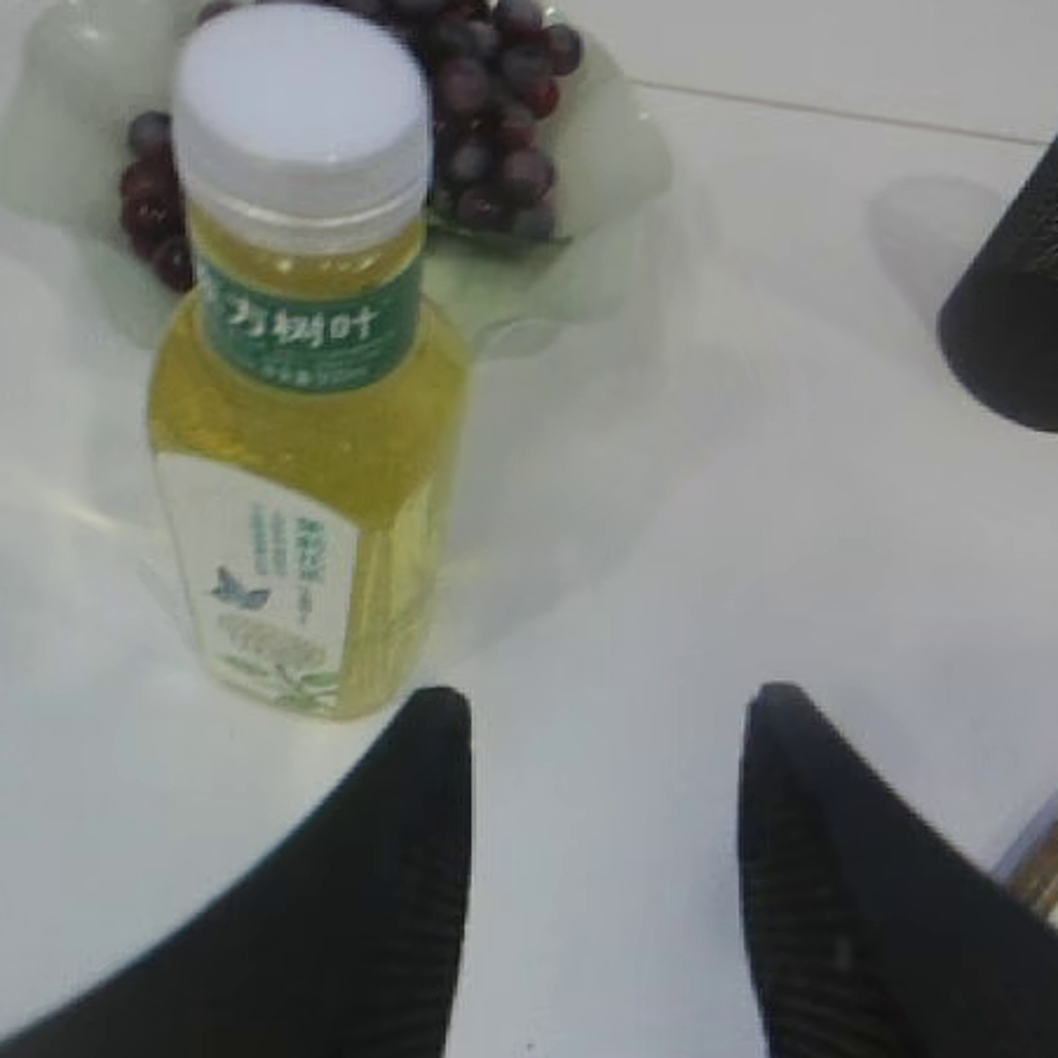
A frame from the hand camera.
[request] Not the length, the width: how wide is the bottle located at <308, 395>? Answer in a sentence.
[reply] A gripper closing on the bottle located at <308, 395> needs an opening of about 62mm.
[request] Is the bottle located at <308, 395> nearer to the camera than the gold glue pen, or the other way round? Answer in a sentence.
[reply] In the comparison between the gold glue pen and the bottle located at <308, 395>, the closer to the camera is the bottle.
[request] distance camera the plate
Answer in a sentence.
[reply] The distance between the lens and the plate is 399mm.
